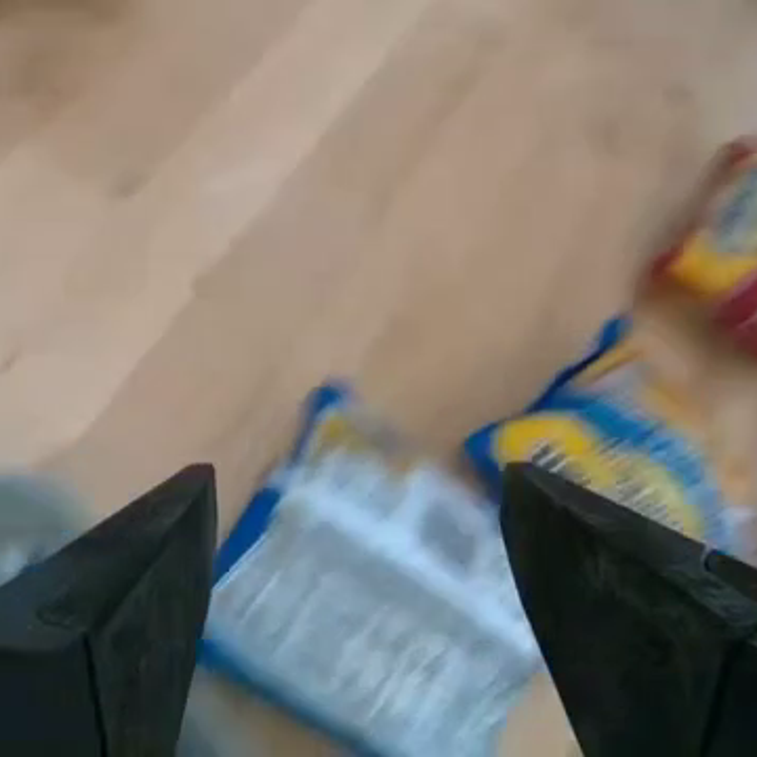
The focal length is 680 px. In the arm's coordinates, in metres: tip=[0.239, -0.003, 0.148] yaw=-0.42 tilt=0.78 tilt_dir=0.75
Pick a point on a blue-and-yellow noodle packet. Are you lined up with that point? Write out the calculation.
Blue-and-yellow noodle packet: at (606, 430)
Going straight down, the gripper lands at: (178, 579)
Offset right in the image ≈ 0.164 m
Offset up in the image ≈ 0.061 m
Image right, in the arm's axes = (cos(yaw), sin(yaw)) = (cos(-0.42), sin(-0.42)) = (0.913, -0.408)
Image up, in the arm's axes = (-sin(yaw), cos(yaw)) = (0.408, 0.913)
Move = offset right × image right + offset up × image up = 0.164 × (0.913, -0.408) + 0.061 × (0.408, 0.913) = (0.175, -0.011) m
Goal = tip + move = (0.239, -0.003) + (0.175, -0.011) = (0.414, -0.014) m
Distance to move = √(0.175² + (-0.011)²) = 0.175 m
Lined up (within 0.02 m)? 0.175 ≥ 0.02, so no
